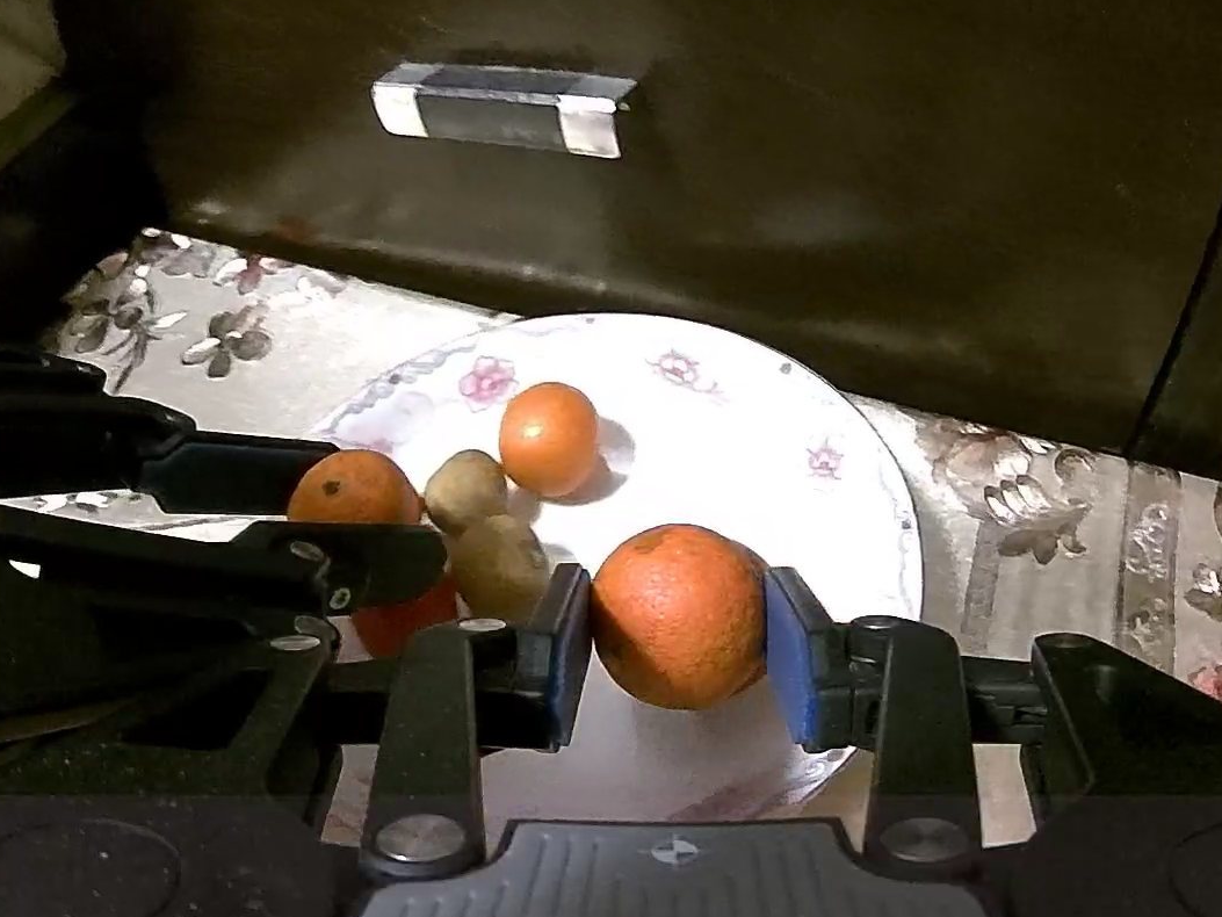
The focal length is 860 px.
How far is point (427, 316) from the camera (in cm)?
31.9
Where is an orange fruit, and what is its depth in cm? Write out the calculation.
Pixel: (677, 600)
Edge pixels: (678, 525), (678, 708)
Span in the image = 708 - 525 = 183 px
Physical span ≈ 2.9 cm
Distance = focal length · physical span / span in the image = 860 · 2.9 / 183 = 13.6 cm
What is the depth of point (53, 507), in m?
0.254
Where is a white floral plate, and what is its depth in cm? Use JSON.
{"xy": [722, 432], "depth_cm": 25.9}
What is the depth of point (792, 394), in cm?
25.0
